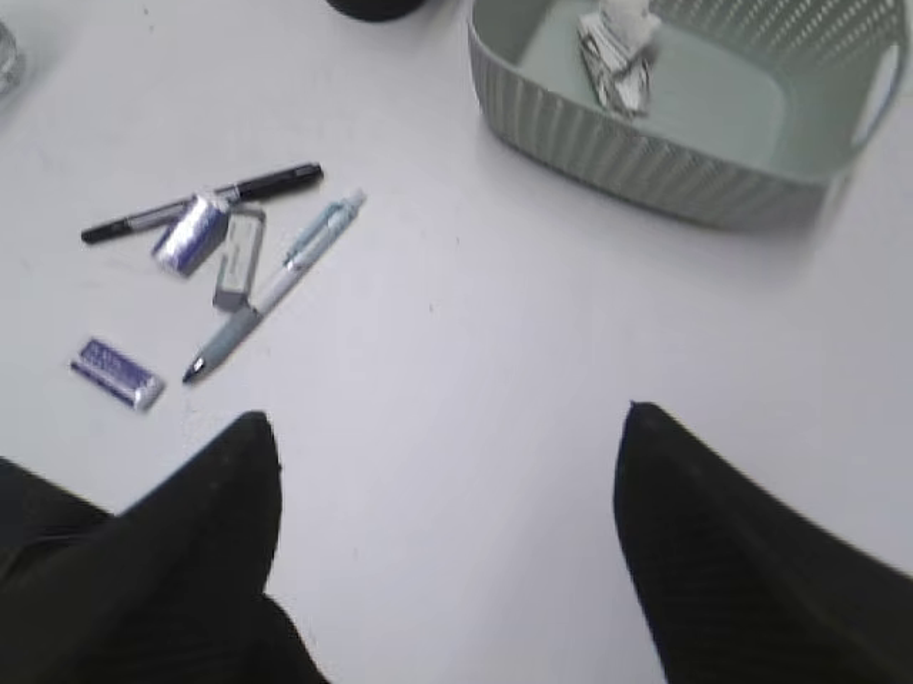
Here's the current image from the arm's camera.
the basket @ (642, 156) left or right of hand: right
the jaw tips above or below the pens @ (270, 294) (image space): below
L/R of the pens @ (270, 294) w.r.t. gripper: left
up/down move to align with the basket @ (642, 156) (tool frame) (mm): 3 up
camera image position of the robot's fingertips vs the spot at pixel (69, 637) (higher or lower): higher
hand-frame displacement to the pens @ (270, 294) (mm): 95 left / 75 down / 258 forward
